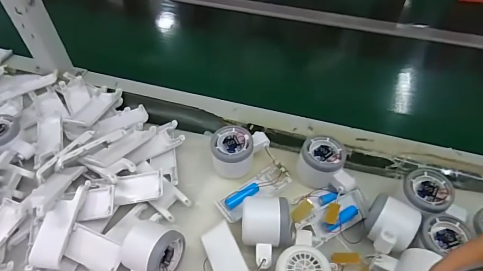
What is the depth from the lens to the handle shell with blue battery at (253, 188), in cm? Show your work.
Edges: (223, 215), (287, 170)
Physical size parallel to the image plane ≈ 10.6 cm
Apparent size = √((287 - 223)² + (215 - 170)²) = 78 px
Focal length ≈ 340 px
Depth = focal length · physical size / apparent size = 340 · 10.6 / 78 = 46.2 cm
